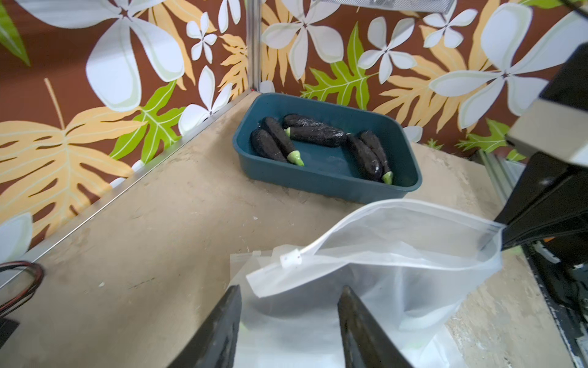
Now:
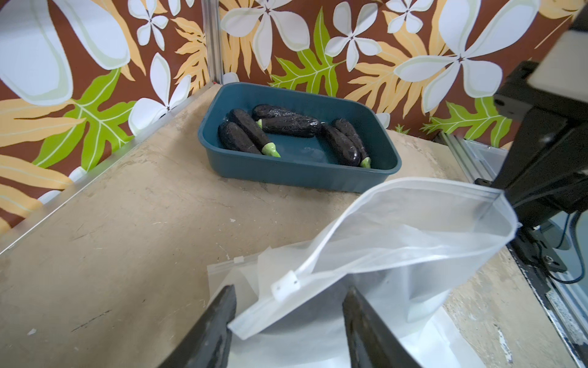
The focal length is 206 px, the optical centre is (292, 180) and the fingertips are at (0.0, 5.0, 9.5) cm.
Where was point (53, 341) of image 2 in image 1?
[115, 294]
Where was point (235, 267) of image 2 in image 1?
[253, 257]
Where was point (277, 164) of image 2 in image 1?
[299, 172]
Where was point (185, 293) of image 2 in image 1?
[211, 274]
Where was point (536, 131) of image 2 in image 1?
[536, 173]
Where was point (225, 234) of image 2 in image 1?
[247, 229]
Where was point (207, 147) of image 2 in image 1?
[239, 152]
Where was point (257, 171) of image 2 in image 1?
[280, 177]
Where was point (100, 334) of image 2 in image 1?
[146, 295]
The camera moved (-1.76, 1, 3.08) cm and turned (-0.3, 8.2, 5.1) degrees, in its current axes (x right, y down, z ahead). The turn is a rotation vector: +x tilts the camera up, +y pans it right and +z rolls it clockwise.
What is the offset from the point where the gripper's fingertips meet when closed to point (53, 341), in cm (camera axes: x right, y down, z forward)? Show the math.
Match in image 1: (115, 294)
Lens distortion: small
Without the rotation = (115, 294) rotated by (0.3, -8.2, -5.1) degrees = (70, 328)
Parallax in x = 70 − 53 = 17 px
Pixels from centre = 70 − 292 = -222 px
Depth = (focal length × move right − pixels from centre × move ahead) / parallax = (206 × (-1.76) − (-222) × 3.08) / 17 = (-362.56 − (-683.76)) / 17 = 321.2 / 17 = 18.9 cm
Right of the camera ≈ -22.0 cm
Down from the camera ≈ 13.8 cm
Offset = (right, down, depth) − fingertips = (-22.0, 13.8, 18.9) − (0.0, 5.0, 9.5) = (-22.0, 8.8, 9.4) cm
Would the fingertips close on that exact spot? no
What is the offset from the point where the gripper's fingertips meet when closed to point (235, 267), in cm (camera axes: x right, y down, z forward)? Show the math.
Match in image 1: (253, 257)
Lens distortion: small
Without the rotation = (253, 257) rotated by (0.3, -8.2, -5.1) degrees = (229, 263)
Parallax in x = 229 − 235 = -6 px, too small to triangulate
Depth ≈ 25.9 cm
Right of the camera ≈ -7.1 cm
Down from the camera ≈ 10.2 cm
Offset = (right, down, depth) − fingertips = (-7.1, 10.2, 25.9) − (0.0, 5.0, 9.5) = (-7.1, 5.2, 16.4) cm
Would the fingertips close on that exact spot? no
